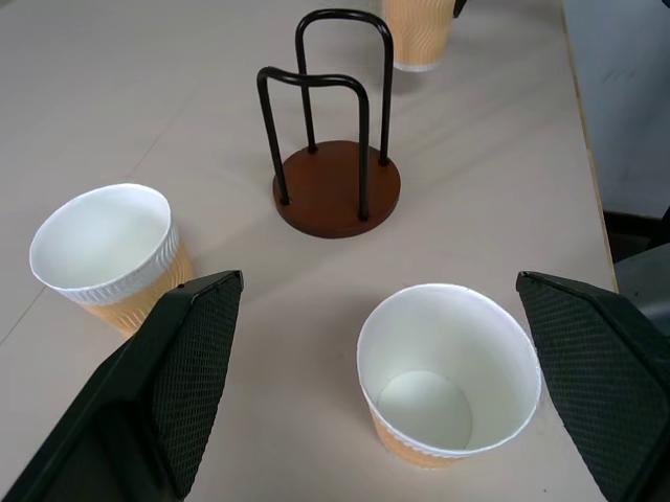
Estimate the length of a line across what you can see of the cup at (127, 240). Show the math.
Physical span ≈ 6.8 cm
Edge pixels: (67, 297), (167, 203)
Apparent span = √((167 - 67)² + (297 - 203)²) = 137 px
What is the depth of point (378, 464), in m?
0.230
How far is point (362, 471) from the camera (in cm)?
22.8
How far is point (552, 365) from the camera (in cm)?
8.9
